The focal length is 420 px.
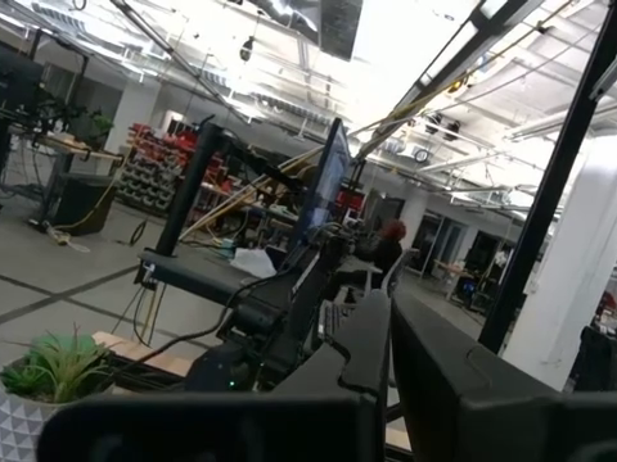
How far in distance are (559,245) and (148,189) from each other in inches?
185.56

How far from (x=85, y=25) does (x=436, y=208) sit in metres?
4.77

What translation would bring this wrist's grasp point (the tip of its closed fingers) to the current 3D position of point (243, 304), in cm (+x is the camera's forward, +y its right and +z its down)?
(48.3, -11.0, 8.3)

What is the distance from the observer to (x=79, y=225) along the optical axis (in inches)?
182.39

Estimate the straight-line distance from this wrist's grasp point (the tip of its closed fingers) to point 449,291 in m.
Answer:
5.47

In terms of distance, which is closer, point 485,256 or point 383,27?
point 383,27

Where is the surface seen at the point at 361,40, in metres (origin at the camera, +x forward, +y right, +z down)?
(4.033, 0.528, -1.864)

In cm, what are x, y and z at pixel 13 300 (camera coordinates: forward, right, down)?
(289.4, -190.5, 45.7)

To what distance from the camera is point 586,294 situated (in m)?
3.54

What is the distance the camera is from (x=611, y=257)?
3519 mm

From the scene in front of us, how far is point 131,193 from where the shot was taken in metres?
5.43

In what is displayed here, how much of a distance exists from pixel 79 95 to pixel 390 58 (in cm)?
377.3

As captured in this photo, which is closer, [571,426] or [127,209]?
[571,426]

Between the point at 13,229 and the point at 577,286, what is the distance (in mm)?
5121

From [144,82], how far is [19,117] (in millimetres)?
1542

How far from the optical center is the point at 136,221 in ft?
18.12

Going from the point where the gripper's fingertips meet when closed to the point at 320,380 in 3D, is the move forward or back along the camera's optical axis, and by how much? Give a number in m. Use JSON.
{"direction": "back", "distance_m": 0.046}

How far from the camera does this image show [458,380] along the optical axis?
0.194ft

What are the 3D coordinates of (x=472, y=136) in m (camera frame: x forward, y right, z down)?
(4.989, 2.040, -1.175)

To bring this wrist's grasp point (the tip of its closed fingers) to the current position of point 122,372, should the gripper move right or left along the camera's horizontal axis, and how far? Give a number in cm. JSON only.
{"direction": "left", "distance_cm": 37.7}

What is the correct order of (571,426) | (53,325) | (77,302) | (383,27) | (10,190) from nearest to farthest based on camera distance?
(571,426)
(53,325)
(77,302)
(383,27)
(10,190)

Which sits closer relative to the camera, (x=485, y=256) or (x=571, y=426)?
(x=571, y=426)

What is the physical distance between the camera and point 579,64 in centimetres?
323.2

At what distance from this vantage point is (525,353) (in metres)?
3.76

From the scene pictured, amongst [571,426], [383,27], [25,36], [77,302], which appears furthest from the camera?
[25,36]

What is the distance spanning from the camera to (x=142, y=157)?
533.9 cm

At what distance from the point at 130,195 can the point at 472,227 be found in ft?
14.34
